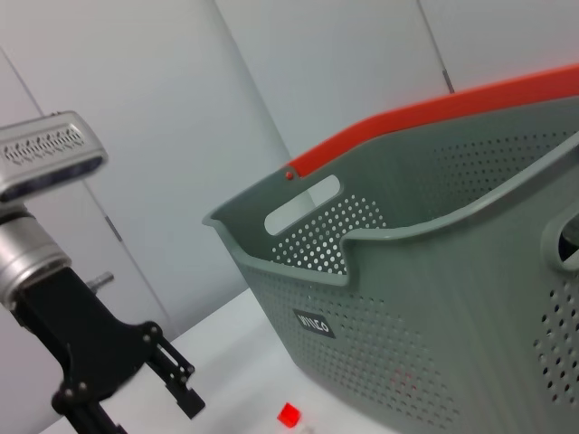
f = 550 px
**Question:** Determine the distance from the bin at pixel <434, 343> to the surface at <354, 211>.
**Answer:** 33.4 centimeters

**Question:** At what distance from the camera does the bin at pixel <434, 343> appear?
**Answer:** 32.9 centimeters

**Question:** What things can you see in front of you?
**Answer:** I can see a grey-green plastic basket with a red handle, a small red object on a white surface, pale panels behind, and part of a black and silver gripper.

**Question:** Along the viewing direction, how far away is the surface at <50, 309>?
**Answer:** 38.9 centimeters

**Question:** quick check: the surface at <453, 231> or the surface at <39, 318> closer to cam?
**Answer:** the surface at <453, 231>

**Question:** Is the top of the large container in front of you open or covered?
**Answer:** The top of the container is open.

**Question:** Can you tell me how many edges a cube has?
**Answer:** Twelve edges

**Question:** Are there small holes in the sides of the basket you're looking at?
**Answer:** Yes, its sides have many small holes.

